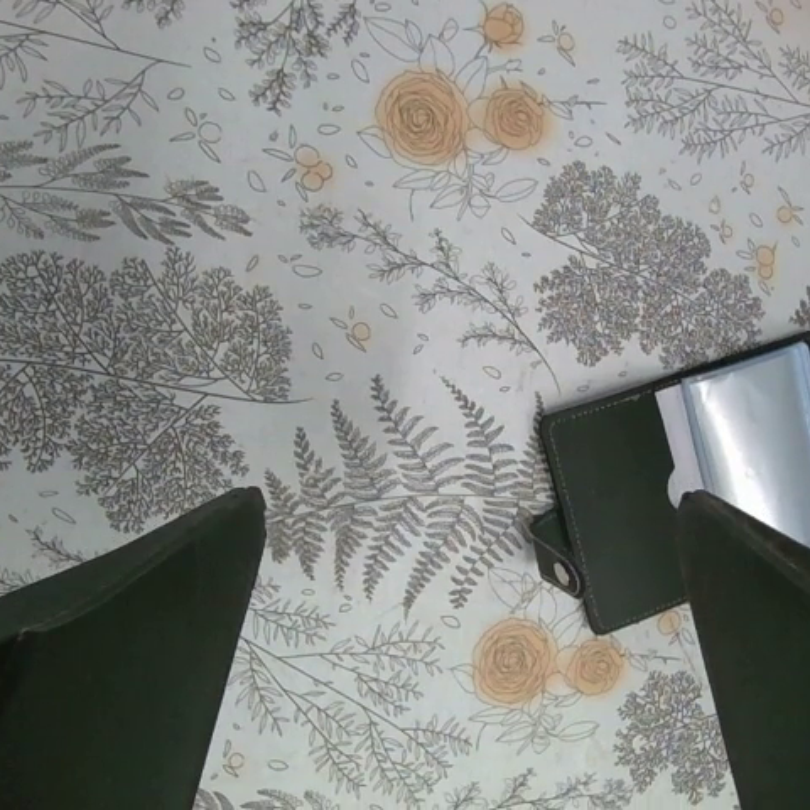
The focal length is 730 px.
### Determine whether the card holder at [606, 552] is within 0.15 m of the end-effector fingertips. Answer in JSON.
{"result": false}

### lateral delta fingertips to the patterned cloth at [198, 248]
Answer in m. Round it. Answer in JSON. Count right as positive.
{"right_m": -0.11}

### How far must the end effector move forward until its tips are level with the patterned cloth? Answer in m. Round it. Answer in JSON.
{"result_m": 0.14}

